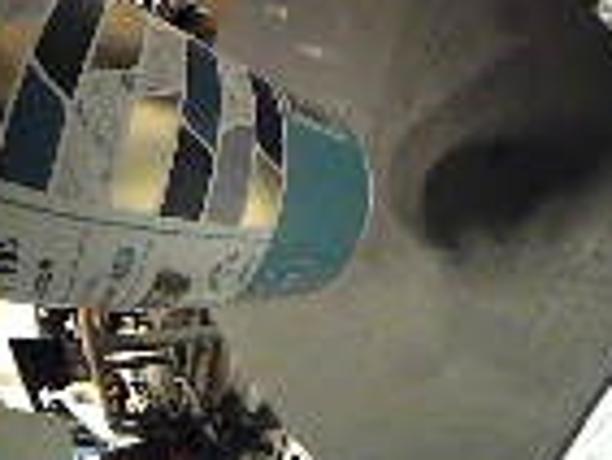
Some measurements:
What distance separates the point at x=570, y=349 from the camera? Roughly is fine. ~5 inches.
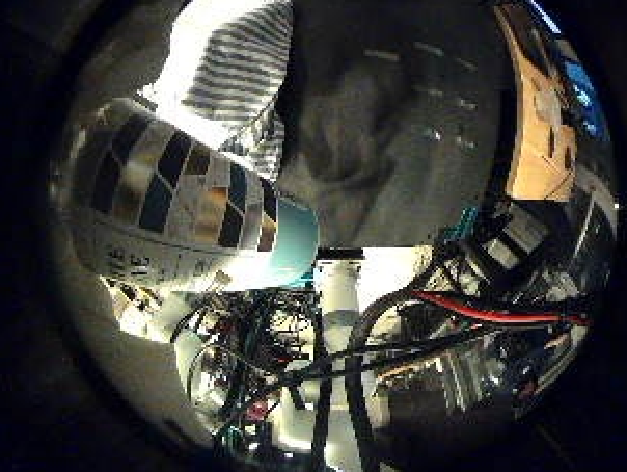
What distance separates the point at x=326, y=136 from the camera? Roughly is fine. ~7 inches.
